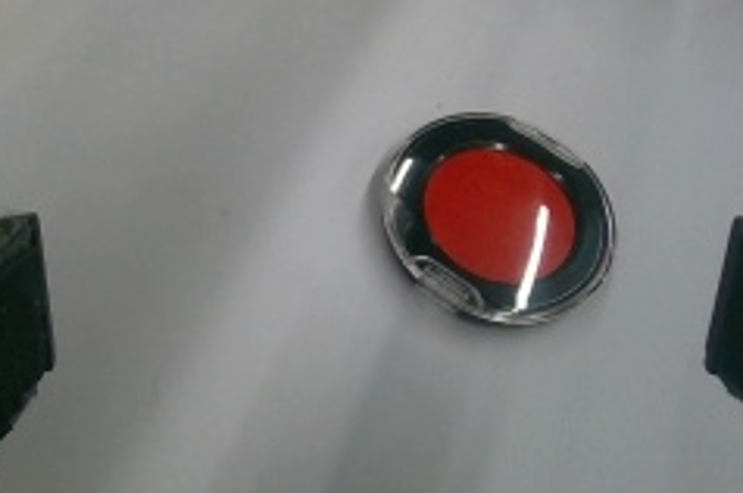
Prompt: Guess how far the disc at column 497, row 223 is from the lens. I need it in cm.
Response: 17.6cm

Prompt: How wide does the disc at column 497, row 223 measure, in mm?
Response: 62mm

